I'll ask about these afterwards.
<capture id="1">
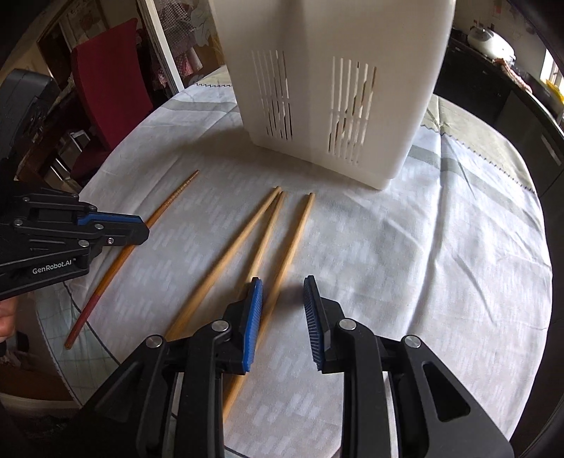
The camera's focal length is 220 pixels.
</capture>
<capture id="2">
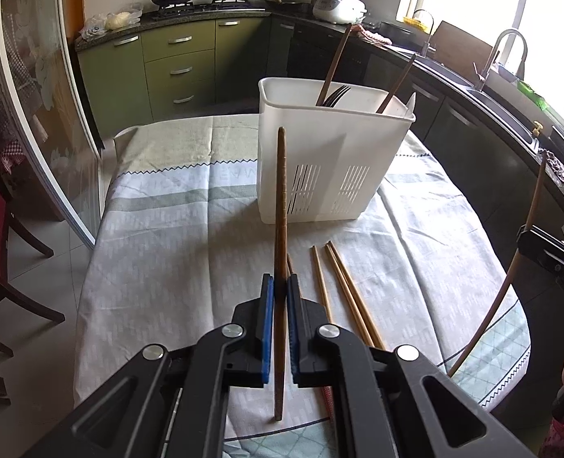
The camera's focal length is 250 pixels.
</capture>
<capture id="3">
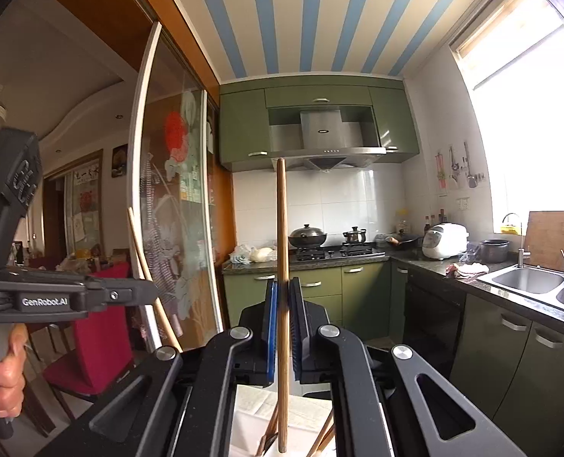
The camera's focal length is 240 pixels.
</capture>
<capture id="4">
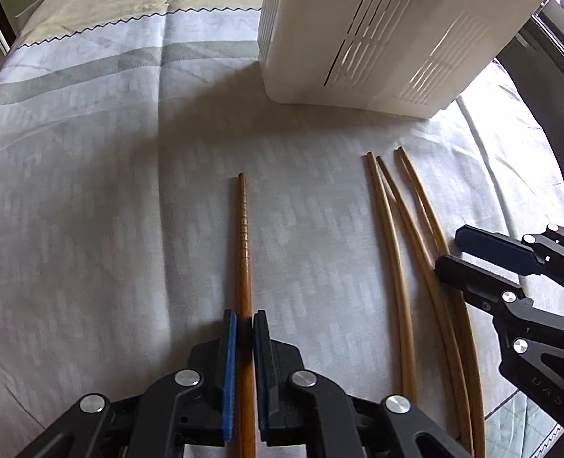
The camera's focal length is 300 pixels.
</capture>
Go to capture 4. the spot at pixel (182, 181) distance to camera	143 mm.
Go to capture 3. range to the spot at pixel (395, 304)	1559 mm.
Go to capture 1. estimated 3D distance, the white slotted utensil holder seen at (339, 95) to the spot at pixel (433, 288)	137 mm.
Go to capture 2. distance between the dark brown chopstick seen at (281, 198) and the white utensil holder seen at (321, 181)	116 mm.
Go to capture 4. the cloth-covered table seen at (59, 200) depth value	125 mm.
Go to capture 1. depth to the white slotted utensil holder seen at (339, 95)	104 mm.
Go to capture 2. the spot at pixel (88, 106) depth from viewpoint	1093 mm.
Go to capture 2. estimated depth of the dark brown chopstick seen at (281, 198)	148 mm.
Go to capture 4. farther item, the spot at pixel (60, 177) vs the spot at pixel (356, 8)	The spot at pixel (60, 177).
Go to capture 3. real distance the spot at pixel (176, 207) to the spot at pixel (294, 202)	1296 mm.
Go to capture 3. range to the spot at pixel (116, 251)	2338 mm.
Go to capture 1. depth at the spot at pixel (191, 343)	64 mm.
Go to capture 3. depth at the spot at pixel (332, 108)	1854 mm.
